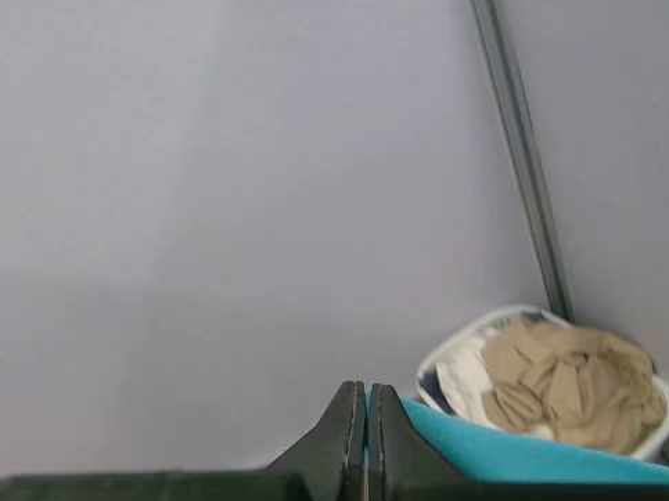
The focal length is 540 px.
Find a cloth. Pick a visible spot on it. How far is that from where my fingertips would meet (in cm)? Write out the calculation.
Where the fingertips would meet: pixel (367, 394), depth ≈ 14.9 cm
Cloth: pixel (576, 378), depth ≈ 66.8 cm
Ahead = object depth - fingertip depth = 66.8 - 14.9 = 51.9 cm
Right of the fingertips ≈ 24.9 cm
Down from the fingertips ≈ 4.3 cm
Distance = √(ahead² + right² + down²) = √(51.9² + 24.9² + 4.3²) = 57.7 cm
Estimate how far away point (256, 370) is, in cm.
87.3
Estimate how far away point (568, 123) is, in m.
0.610
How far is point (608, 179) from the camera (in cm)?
57.9
